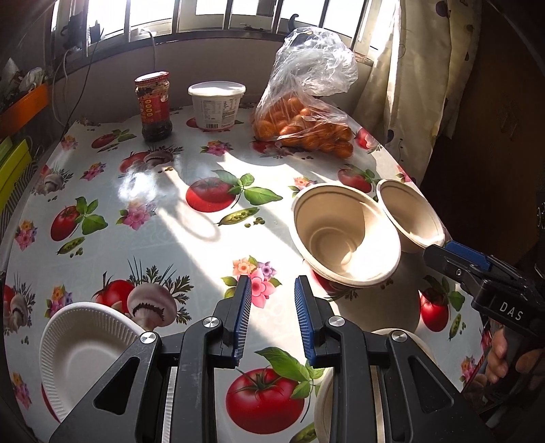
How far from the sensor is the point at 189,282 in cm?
19.6

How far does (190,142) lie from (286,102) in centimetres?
20.0

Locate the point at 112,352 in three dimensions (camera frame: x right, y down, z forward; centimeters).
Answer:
(-14.0, 10.9, 12.0)

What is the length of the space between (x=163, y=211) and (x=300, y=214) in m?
0.172

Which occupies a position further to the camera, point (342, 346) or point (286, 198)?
point (286, 198)

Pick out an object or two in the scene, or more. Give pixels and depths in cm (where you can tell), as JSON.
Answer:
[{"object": "flowered tablecloth", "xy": [177, 218], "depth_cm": 24.1}, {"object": "white lidded tub", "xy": [216, 103], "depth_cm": 33.6}, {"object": "white ribbed paper plate", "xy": [81, 354]}, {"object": "red-labelled jar", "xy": [153, 105], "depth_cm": 28.7}]

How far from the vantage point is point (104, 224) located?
0.216 meters

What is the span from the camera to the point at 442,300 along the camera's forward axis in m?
0.220

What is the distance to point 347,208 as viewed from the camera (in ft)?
0.825

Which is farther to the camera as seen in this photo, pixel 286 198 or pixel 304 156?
pixel 304 156

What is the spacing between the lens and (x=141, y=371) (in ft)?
0.154

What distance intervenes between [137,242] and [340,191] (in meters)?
0.254

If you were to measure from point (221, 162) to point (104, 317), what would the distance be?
10.85 inches

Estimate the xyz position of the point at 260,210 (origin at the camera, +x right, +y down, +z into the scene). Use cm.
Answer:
(-1.4, -2.4, 26.9)

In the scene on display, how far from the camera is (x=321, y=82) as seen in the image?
0.292m

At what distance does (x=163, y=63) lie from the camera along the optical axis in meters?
0.373

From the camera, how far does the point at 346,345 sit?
0.211 ft

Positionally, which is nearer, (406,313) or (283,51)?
(406,313)
